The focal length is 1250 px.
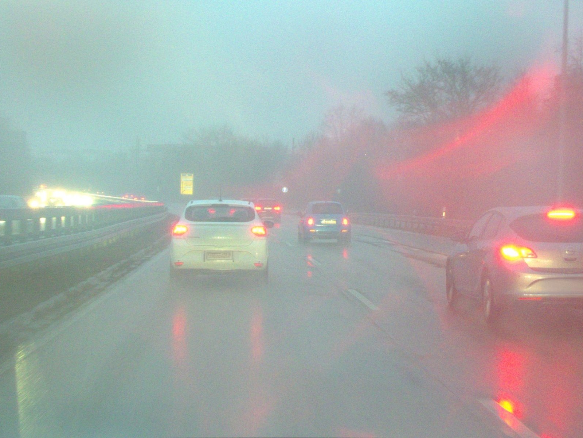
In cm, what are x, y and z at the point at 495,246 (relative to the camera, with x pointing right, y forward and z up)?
(232, 1429, -32)

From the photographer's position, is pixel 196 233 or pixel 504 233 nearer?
pixel 504 233

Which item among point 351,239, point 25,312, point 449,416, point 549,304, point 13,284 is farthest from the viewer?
point 351,239

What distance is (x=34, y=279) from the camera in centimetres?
2066

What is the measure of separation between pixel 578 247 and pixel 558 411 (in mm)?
1850

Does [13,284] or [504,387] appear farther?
[13,284]

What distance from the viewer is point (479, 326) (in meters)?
14.5

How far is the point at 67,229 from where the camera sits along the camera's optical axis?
24562mm

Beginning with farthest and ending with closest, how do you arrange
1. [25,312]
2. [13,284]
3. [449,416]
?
1. [13,284]
2. [25,312]
3. [449,416]

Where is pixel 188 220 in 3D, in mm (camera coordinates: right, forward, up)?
(-1697, 20550, -26)

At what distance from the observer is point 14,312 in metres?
14.9

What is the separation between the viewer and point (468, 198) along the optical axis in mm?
14330

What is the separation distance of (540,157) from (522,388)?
8.54ft

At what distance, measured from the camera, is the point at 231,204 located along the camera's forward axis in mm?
20721

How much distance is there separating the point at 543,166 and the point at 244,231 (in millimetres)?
7229

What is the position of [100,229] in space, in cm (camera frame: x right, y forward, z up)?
(-463, 3019, -26)

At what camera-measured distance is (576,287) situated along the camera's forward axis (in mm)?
14194

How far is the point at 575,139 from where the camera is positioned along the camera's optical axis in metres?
14.3

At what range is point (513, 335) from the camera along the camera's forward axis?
14254 mm

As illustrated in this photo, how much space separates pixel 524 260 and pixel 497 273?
35 centimetres

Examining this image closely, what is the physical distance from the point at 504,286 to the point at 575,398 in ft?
4.84

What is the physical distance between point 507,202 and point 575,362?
1957mm

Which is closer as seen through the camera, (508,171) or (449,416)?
(449,416)
